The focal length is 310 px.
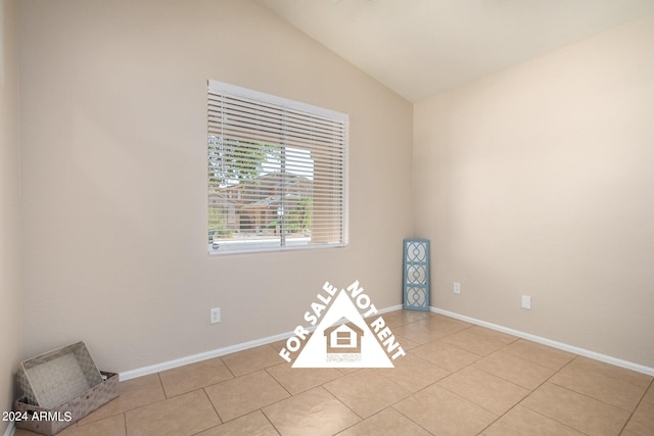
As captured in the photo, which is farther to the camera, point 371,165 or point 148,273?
point 371,165

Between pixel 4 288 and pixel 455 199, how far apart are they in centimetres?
383

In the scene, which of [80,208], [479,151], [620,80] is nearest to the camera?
[80,208]

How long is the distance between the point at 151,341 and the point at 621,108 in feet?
13.4

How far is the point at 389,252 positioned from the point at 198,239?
2290 mm

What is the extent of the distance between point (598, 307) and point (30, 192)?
427 centimetres

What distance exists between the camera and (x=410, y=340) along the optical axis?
302 centimetres

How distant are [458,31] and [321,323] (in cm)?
306

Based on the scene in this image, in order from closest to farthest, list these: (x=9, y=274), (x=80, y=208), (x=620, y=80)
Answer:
(x=9, y=274), (x=80, y=208), (x=620, y=80)

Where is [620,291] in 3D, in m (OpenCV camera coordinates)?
(2.35, 0.59, 2.49)

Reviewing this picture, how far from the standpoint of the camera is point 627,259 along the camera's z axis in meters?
2.45

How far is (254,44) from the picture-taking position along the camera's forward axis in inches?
111

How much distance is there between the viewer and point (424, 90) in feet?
12.3

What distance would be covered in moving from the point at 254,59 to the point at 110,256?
202 cm

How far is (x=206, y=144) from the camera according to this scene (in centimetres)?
257

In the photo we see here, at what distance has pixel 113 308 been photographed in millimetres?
2217

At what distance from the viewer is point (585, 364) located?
253 centimetres

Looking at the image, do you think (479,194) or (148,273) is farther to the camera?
(479,194)

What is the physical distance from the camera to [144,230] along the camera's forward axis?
2.32 m

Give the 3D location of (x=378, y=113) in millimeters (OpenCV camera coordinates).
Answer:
(619, -1249, 3736)

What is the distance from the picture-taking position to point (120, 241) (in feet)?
7.33

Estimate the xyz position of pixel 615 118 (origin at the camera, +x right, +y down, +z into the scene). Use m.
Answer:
(2.31, -0.79, 2.49)

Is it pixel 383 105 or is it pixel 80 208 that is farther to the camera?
pixel 383 105
